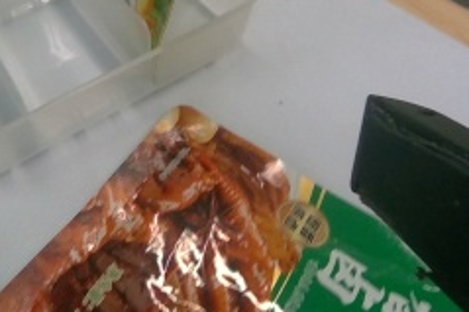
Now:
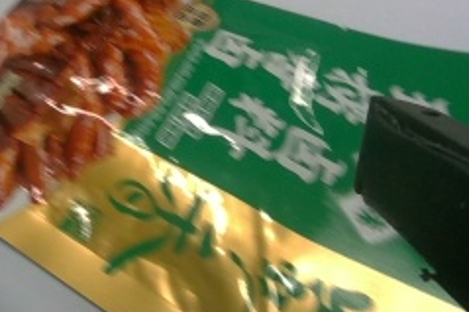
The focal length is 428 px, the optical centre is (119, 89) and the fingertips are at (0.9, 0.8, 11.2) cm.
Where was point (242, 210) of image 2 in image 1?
out of view
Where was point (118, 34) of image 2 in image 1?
[223, 235]
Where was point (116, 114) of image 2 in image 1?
out of view
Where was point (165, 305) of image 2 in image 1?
out of view
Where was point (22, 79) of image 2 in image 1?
[122, 272]
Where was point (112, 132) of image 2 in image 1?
out of view
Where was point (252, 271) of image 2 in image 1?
out of view
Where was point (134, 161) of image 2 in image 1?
out of view
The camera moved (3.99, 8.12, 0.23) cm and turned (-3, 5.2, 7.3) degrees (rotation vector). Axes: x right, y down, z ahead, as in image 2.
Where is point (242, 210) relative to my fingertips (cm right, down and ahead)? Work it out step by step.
Match in image 1: out of view, so can't triangulate
Estimated depth ~ 15.9 cm
Right of the camera = (x - centre x) * depth / focal length = (242 - 119) * 15.9 / 428 = 4.6 cm
Down from the camera = (y - centre y) * depth / focal length = (210 - 89) * 15.9 / 428 = 4.5 cm
Offset = (right, down, depth) - fingertips = (4.6, 4.5, 15.9) - (0.9, 0.8, 11.2) = (3.7, 3.7, 4.7) cm
Is that point where the fingertips would close? no
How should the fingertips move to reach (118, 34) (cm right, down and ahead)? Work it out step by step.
Match in image 1: (223, 235)
Lens distortion: small
Without the rotation = (223, 235) rotated by (3, -5.2, -7.3) degrees = (197, 197)
Shift in y = 197 - 34 = 163 px
Pixels from centre = 197 - 89 = 108 px
Depth = (focal length * move down - pixels from centre * move ahead) / shift = (428 * 8.12 - 108 * 0.23) / 163 = (3475.36 - 24.84) / 163 = 3450.52 / 163 = 21.2 cm
Right of the camera = (x - centre x) * depth / focal length = (118 - 119) * 21.2 / 428 = 0.0 cm
Down from the camera = (y - centre y) * depth / focal length = (34 - 89) * 21.2 / 428 = -2.7 cm
Offset = (right, down, depth) - fingertips = (0.0, -2.7, 21.2) - (0.9, 0.8, 11.2) = (-0.9, -3.5, 10.0) cm
Is that point where the fingertips would close? no
